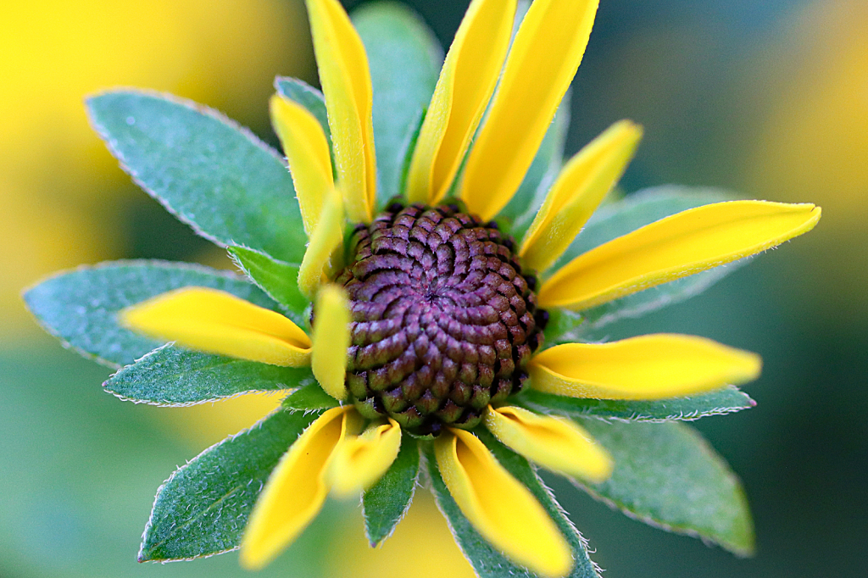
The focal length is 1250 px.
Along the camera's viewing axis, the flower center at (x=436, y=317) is 7.7 centimeters out.
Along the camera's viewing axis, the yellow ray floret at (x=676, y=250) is 7.7 centimeters out.
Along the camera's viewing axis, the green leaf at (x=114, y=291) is 8.5 centimeters out.
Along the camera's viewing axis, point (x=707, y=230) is 7.7 centimeters out.
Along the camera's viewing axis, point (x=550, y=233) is 8.1 centimeters out.
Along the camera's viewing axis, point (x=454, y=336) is 7.7 centimeters out.
